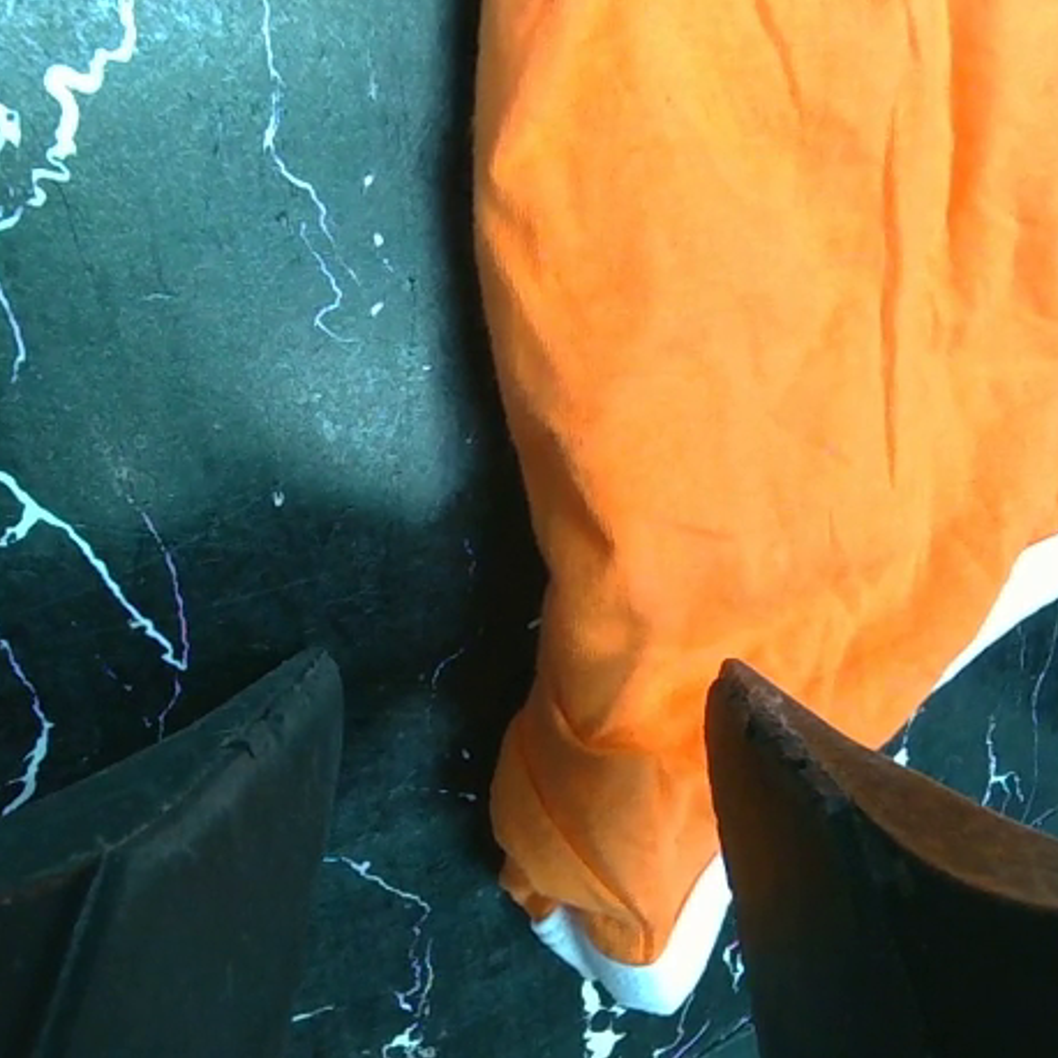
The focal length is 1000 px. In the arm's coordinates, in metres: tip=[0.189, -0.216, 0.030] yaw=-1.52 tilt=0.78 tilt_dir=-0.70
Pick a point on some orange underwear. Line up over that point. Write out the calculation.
Orange underwear: pixel (821, 340)
Going straight down, the gripper lands at: (459, 636)
Error right in the image: about 0.061 m
Error up in the image: about 0.045 m
Image right, in the arm's axes = (cos(yaw), sin(yaw)) = (cos(-1.52), sin(-1.52)) = (0.051, -0.999)
Image up, in the arm's axes = (-sin(yaw), cos(yaw)) = (0.999, 0.051)
Move = error right * image right + error up * image up = 0.061 * (0.051, -0.999) + 0.045 * (0.999, 0.051) = (0.048, -0.059) m
Target = tip + move = (0.189, -0.216) + (0.048, -0.059) = (0.237, -0.275) m
Length of the move = sqrt(0.048^2 + (-0.059)^2) = 0.076 m
Lined up already (within 0.02 m)? 0.076 >= 0.02, so no
